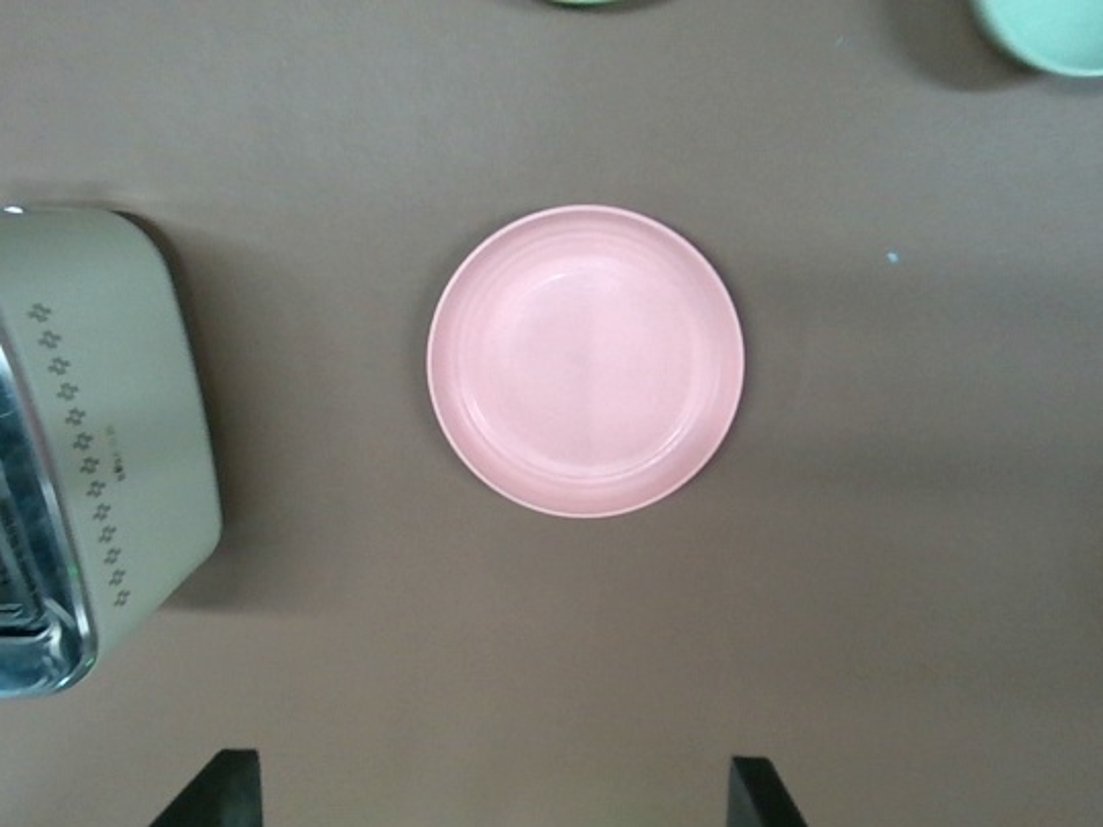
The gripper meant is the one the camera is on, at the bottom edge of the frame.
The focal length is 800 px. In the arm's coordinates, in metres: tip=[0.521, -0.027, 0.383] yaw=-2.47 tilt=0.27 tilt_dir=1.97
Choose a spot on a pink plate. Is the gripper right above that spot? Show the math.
Pink plate: pixel (588, 349)
Where the gripper would land: (571, 396)
Error right in the picture ≈ 0.011 m
Error up in the picture ≈ 0.032 m
Picture right, in the arm's axes = (cos(yaw), sin(yaw)) = (cos(-2.47), sin(-2.47)) = (-0.783, -0.622)
Picture up, in the arm's axes = (-sin(yaw), cos(yaw)) = (0.622, -0.783)
Move = error right × picture right + error up × picture up = 0.011 × (-0.783, -0.622) + 0.032 × (0.622, -0.783) = (0.011, -0.032) m
Target = tip + move = (0.521, -0.027) + (0.011, -0.032) = (0.532, -0.059) m
Length of the move = √(0.011² + (-0.032)²) = 0.034 m
Lined up (within 0.02 m)? 0.034 ≥ 0.02, so no
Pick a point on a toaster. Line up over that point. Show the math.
Toaster: pixel (52, 486)
Where the gripper would land: (571, 396)
Error right in the picture ≈ -0.249 m
Error up in the picture ≈ -0.005 m
Picture right, in the arm's axes = (cos(yaw), sin(yaw)) = (cos(-2.47), sin(-2.47)) = (-0.783, -0.622)
Picture up, in the arm's axes = (-sin(yaw), cos(yaw)) = (0.622, -0.783)
Move = error right × picture right + error up × picture up = -0.249 × (-0.783, -0.622) + (-0.005) × (0.622, -0.783) = (0.192, 0.159) m
Target = tip + move = (0.521, -0.027) + (0.192, 0.159) = (0.713, 0.132) m
Length of the move = √(0.192² + 0.159²) = 0.249 m
Lined up to begin with (within 0.02 m)? 0.249 ≥ 0.02, so no
